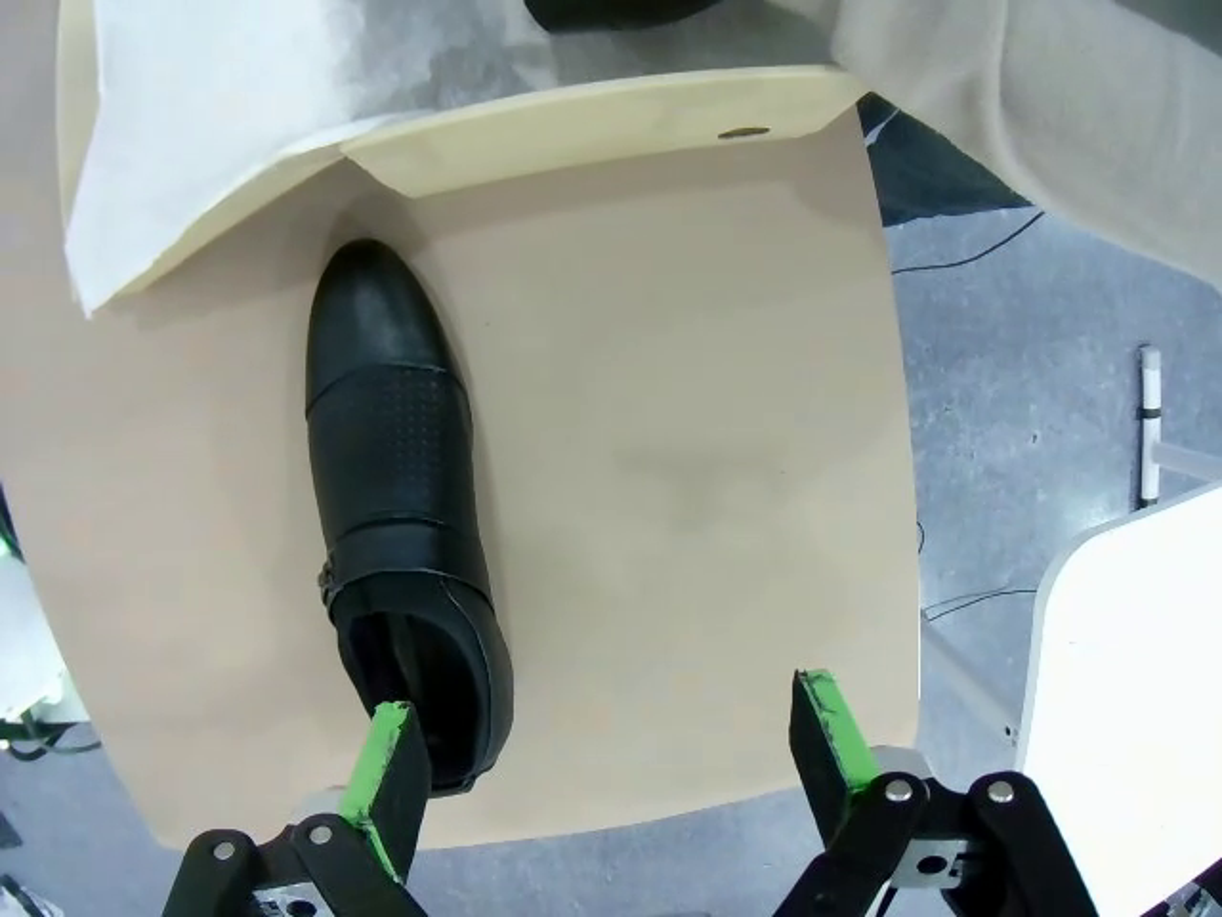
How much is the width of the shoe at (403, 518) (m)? 0.073 m
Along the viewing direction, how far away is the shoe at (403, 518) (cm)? 28.9 cm
